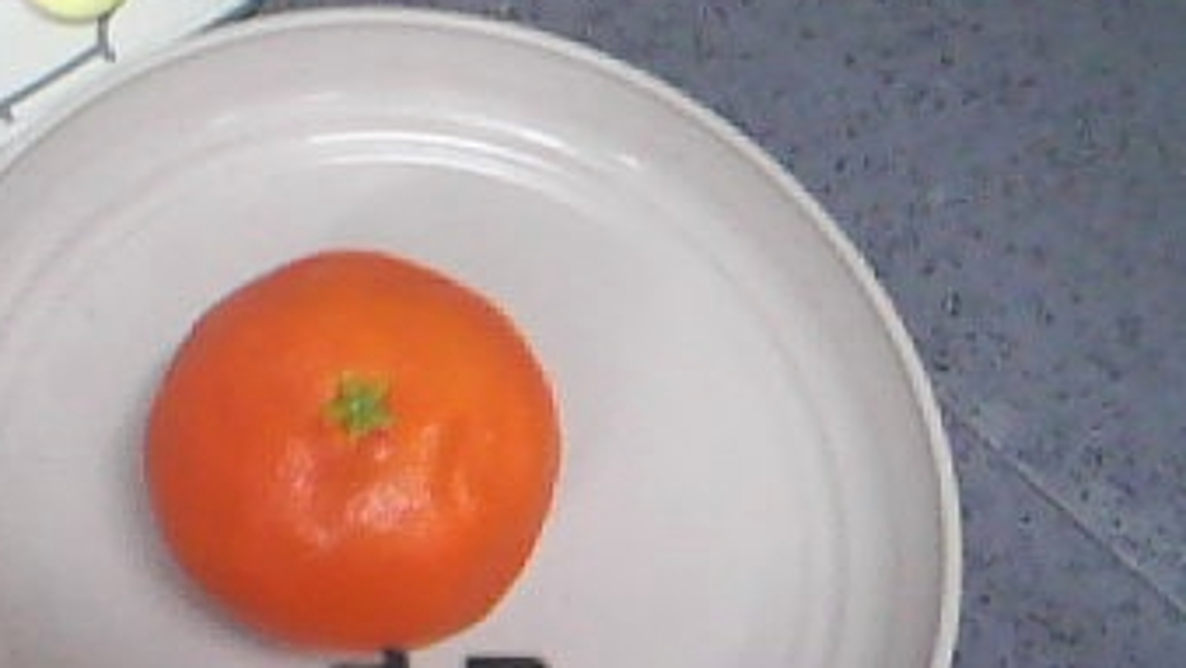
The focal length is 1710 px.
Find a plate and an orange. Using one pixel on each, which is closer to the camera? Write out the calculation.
Plate: at (736, 592), depth ≈ 33.3 cm
Orange: at (355, 435), depth ≈ 27.3 cm
Depths: 27.3 < 33.3
Closer to the camera: orange
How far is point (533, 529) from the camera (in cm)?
29.3
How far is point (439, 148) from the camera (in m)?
0.359
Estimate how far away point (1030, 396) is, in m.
0.368
